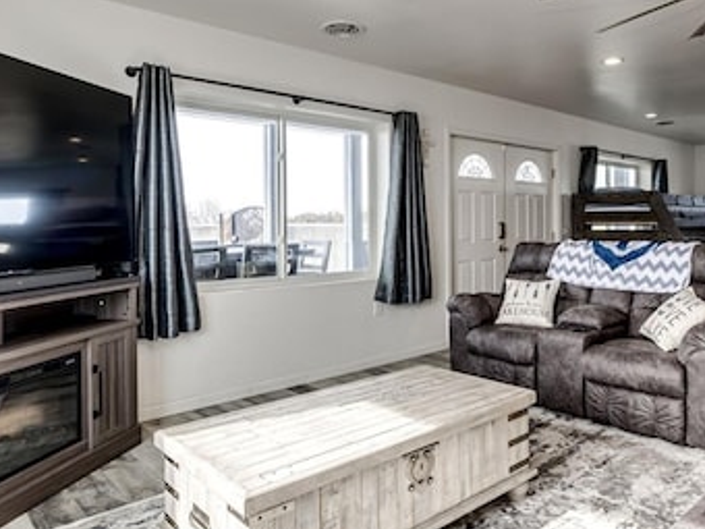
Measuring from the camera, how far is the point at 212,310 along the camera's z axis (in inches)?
162

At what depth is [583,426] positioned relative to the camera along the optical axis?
3.39 meters

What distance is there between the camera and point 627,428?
3.27m

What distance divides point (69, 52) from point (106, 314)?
1.53m

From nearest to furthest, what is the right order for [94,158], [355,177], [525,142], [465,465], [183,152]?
[465,465] → [94,158] → [183,152] → [355,177] → [525,142]

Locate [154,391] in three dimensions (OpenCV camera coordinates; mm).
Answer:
(-1229, 789, 3874)

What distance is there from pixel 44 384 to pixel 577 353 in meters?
2.86

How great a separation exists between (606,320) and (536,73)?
247 centimetres

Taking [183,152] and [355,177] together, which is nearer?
[183,152]

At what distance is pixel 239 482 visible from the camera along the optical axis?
5.92 feet

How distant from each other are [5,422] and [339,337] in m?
2.55

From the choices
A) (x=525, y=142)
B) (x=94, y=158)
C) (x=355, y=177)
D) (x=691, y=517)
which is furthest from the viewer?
(x=525, y=142)

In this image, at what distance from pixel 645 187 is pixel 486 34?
20.0ft

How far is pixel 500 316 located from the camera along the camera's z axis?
163 inches

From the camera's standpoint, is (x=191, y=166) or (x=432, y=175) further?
(x=432, y=175)

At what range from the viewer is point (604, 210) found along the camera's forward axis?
21.1ft

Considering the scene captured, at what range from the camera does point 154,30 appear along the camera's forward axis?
3781 mm

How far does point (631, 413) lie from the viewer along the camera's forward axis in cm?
324

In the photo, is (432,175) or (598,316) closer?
(598,316)

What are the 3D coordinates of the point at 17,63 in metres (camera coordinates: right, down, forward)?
(-1.53, -0.94, 2.81)

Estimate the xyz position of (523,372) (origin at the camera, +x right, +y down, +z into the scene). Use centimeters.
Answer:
(115, 71, 379)

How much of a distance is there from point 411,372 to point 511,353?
44.4 inches

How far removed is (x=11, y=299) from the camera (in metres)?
2.67
